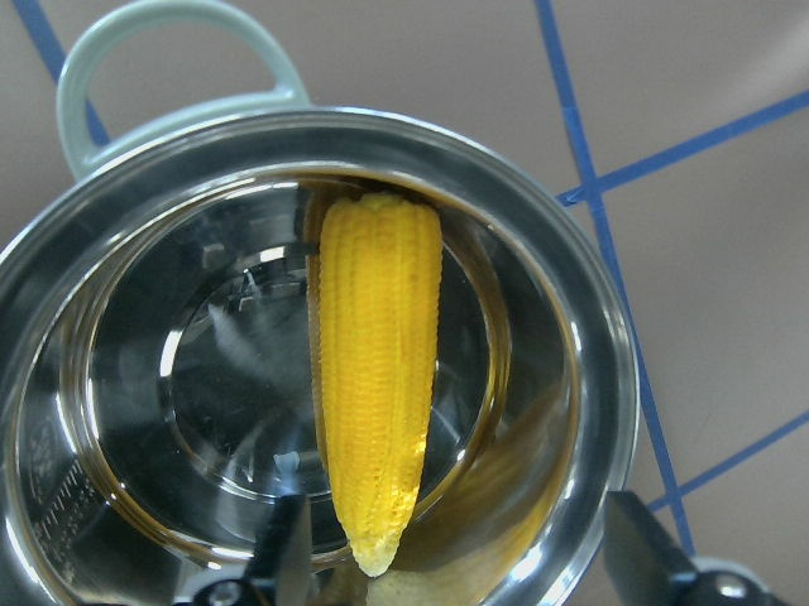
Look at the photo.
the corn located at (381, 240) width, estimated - 4.6 centimetres
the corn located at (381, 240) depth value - 22.1 centimetres
